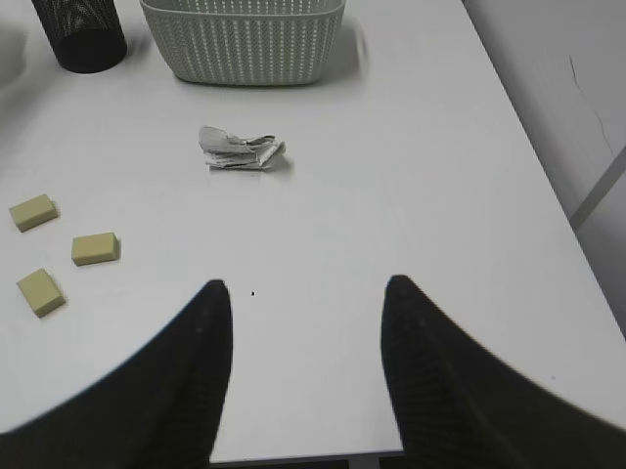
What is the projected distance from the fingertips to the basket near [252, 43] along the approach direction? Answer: 39.1cm
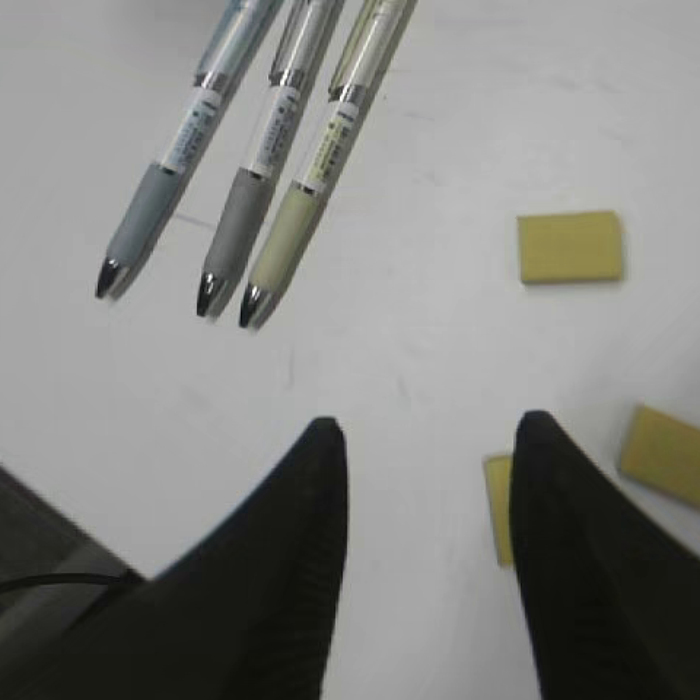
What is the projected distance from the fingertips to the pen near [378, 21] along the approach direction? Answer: 17.3cm
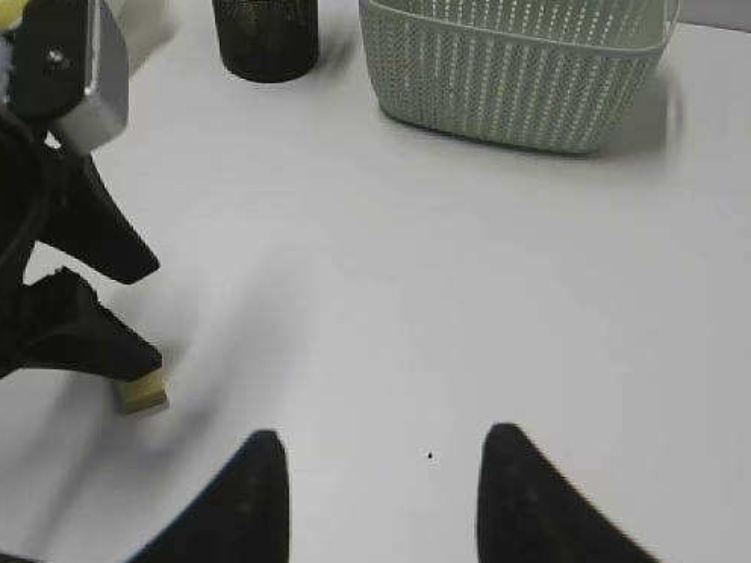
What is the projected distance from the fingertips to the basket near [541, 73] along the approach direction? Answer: 37.6cm
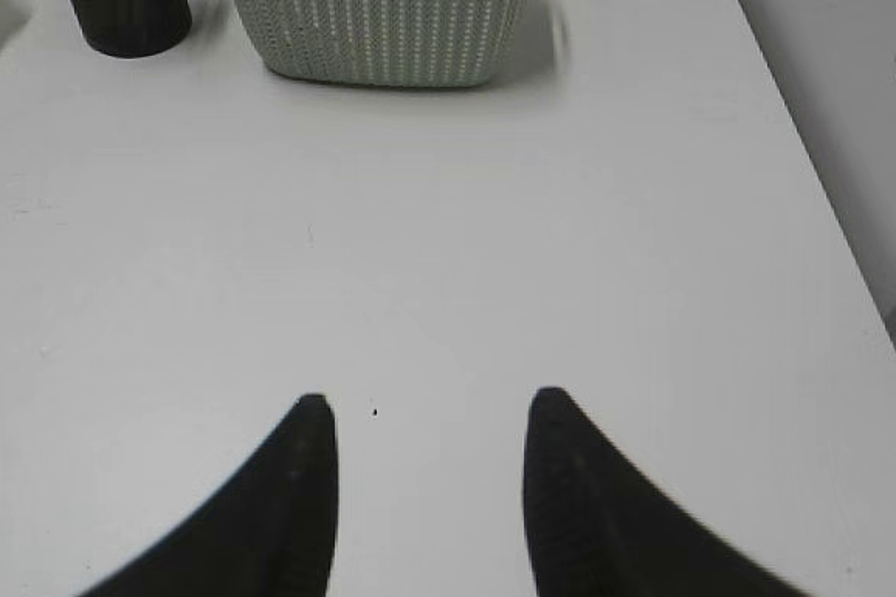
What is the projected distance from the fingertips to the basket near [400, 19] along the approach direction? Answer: 39.4cm
